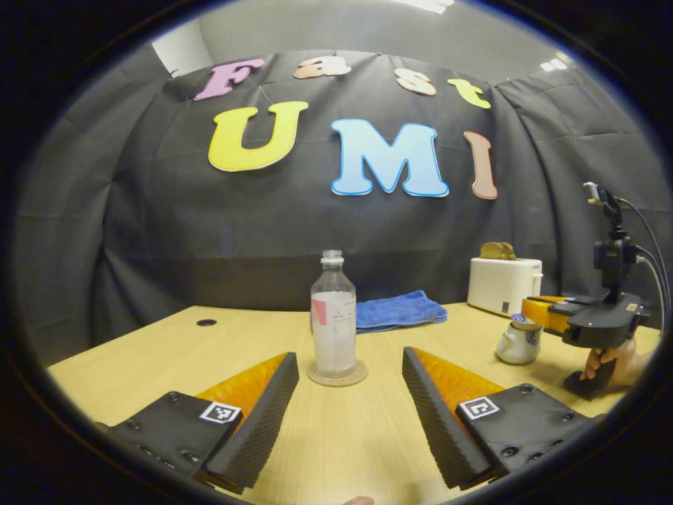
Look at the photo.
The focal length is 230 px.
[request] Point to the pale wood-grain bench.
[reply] <174, 344>
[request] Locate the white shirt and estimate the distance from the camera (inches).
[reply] No white shirt in view, so I can't say.
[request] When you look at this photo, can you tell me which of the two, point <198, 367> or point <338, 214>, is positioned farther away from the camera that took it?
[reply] Between point <198, 367> and point <338, 214>, the object deeper in the scene is point <338, 214>.
